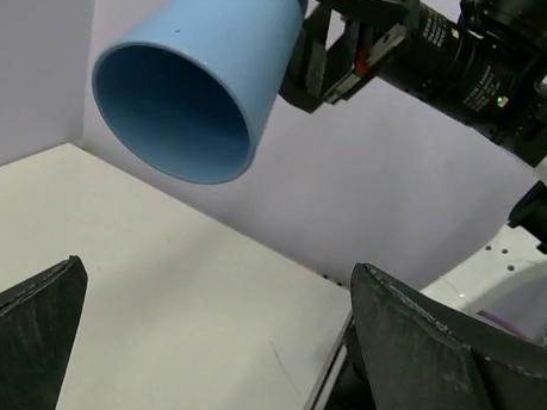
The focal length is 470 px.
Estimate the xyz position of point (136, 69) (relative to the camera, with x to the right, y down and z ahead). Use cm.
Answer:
(-7.2, -7.1, 24.2)

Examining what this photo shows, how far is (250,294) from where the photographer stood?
0.78 meters

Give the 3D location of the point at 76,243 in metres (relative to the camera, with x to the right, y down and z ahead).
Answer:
(-0.327, 0.064, 0.750)

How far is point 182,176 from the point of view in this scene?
0.24 m

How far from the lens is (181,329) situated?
67.0 centimetres

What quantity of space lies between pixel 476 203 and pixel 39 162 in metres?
0.82

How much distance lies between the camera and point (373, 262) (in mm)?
882

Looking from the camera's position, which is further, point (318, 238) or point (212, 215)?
point (212, 215)

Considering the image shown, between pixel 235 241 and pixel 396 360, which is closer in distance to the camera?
pixel 396 360

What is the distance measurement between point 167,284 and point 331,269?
13.31 inches

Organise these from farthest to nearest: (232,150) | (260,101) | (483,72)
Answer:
(483,72), (232,150), (260,101)

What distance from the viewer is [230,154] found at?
24.5 centimetres

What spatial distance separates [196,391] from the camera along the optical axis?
0.59 meters

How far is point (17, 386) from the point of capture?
99 mm

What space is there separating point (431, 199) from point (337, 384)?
13.61 inches

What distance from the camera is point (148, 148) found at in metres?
0.25

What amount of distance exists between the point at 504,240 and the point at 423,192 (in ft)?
0.79

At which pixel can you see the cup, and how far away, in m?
[196, 58], 0.191 m
